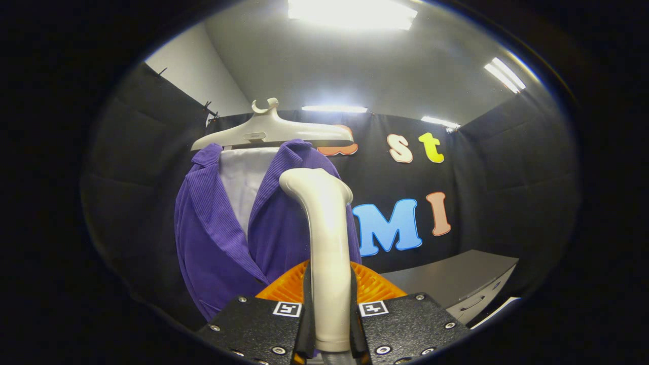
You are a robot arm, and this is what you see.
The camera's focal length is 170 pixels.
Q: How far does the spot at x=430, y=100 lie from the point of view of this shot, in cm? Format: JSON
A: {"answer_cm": 224.3}
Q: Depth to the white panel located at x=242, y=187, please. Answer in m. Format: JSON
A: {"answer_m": 0.275}
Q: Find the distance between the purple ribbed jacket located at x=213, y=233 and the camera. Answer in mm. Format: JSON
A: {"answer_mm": 213}
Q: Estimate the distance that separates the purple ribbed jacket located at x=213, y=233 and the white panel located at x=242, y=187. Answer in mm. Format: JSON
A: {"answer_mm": 110}
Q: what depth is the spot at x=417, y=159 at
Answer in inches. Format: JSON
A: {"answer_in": 37.0}
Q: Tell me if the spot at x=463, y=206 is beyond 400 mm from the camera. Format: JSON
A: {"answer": true}
